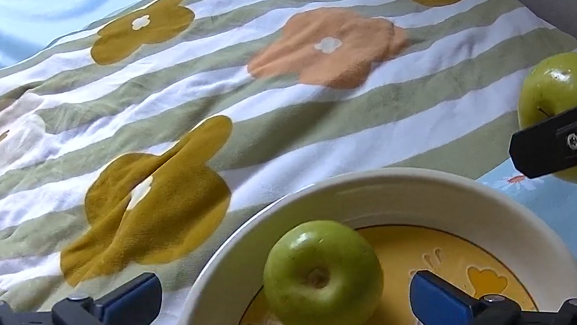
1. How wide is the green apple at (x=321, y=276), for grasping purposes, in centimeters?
approximately 4.8 cm
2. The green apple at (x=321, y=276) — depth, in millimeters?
approximately 146 mm
